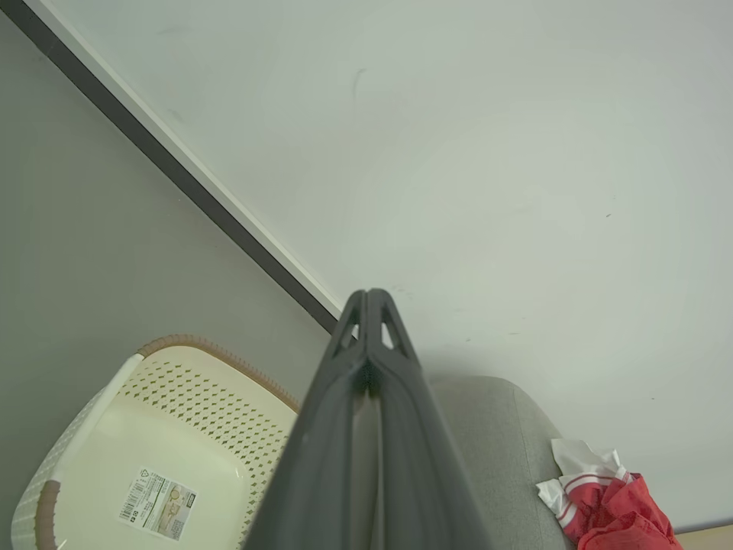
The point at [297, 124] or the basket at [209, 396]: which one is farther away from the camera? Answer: The point at [297, 124].
